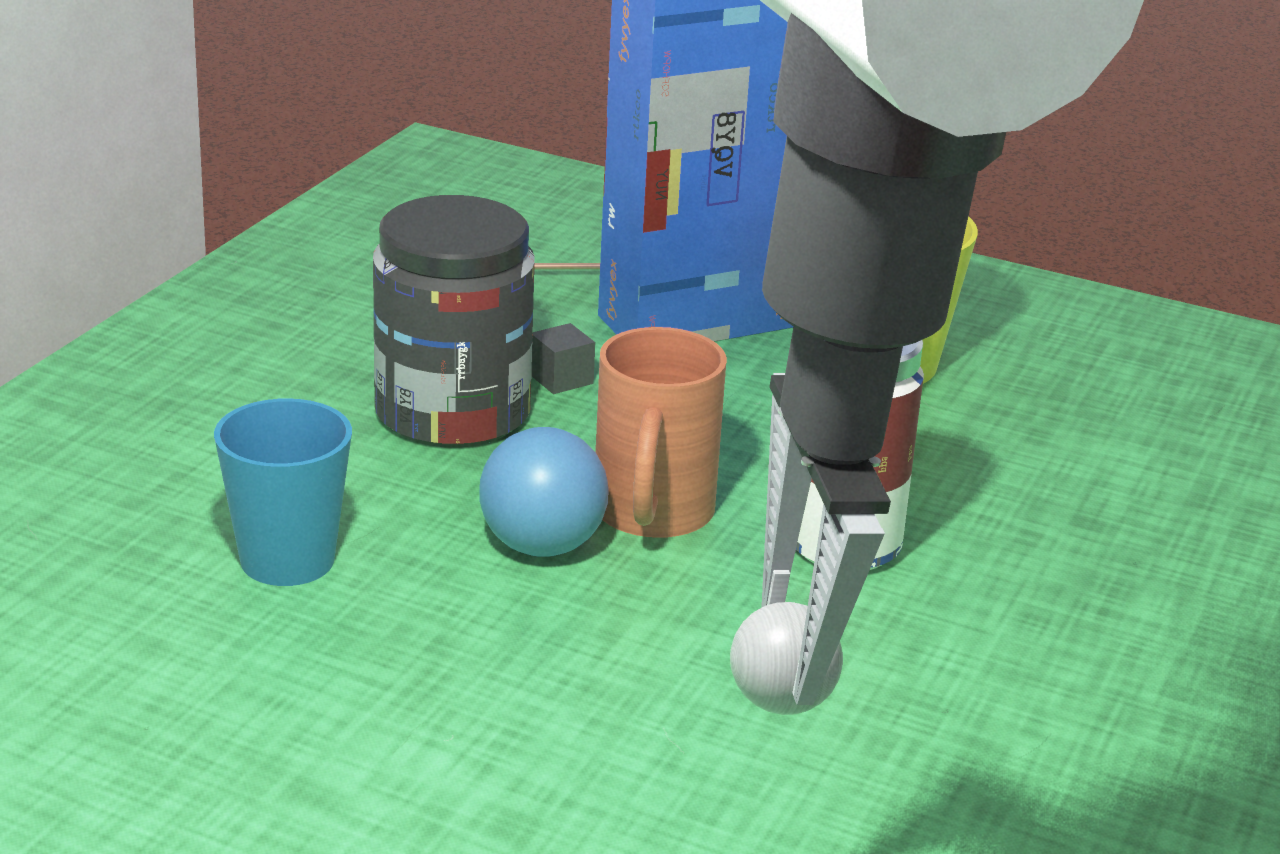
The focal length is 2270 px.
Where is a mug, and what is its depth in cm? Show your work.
Location: (660, 429)
Opposite edges: (654, 536), (664, 327)
Size in pixels = sqrt((664 - 654)^2 + (536 - 327)^2) = 209 px
True size: about 11.2 cm
Depth = focal length * true size / size in pixels = 2270 * 11.2 / 209 = 121.6 cm
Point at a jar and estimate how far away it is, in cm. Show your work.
Location: (453, 320)
Opposite edges: (454, 195), (454, 446)
Size in pixels = 446 - 195 = 251 px
True size: about 14.0 cm
Depth = focal length * true size / size in pixels = 2270 * 14.0 / 251 = 126.6 cm
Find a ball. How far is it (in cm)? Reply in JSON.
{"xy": [776, 658], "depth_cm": 84.5}
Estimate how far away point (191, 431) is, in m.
1.275
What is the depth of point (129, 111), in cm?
170.0
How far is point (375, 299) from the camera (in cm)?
125.5
